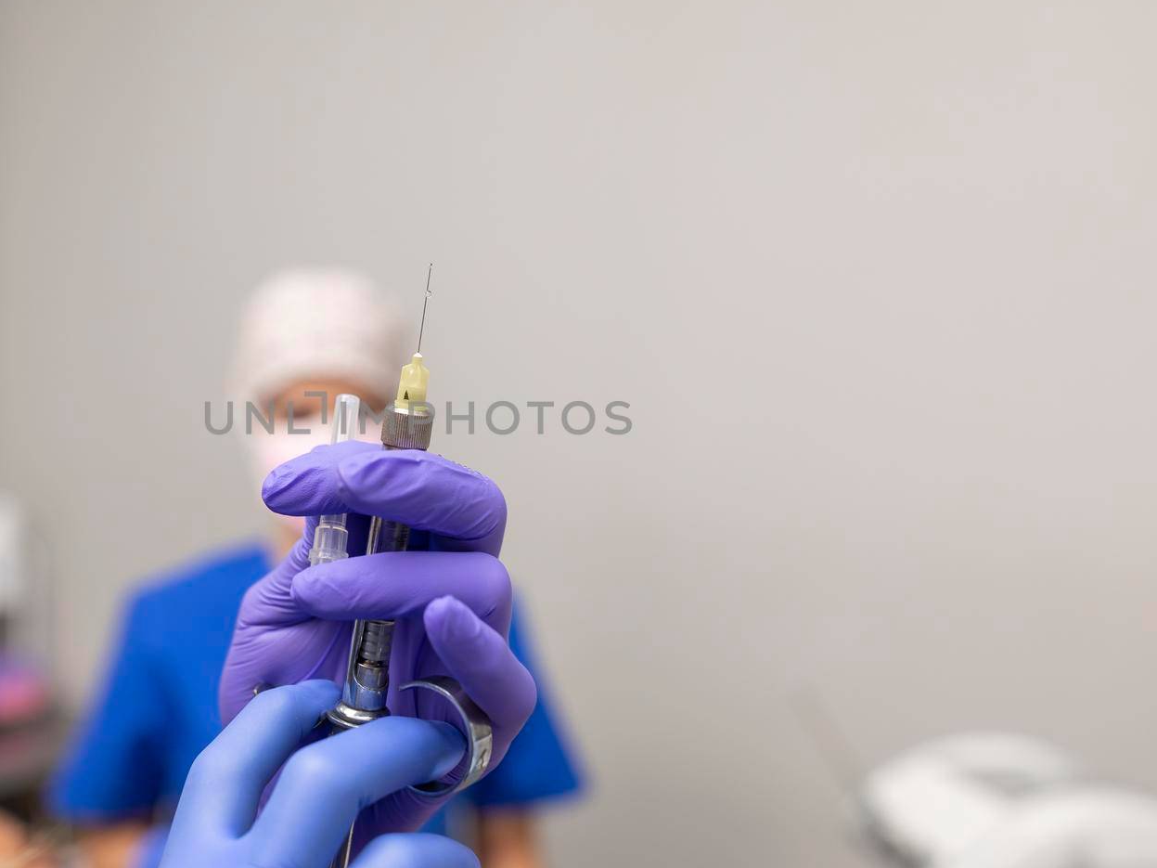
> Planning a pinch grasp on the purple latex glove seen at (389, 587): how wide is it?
Looks like 9.8 cm.
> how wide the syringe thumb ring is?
Around 3.0 cm, I'd say.
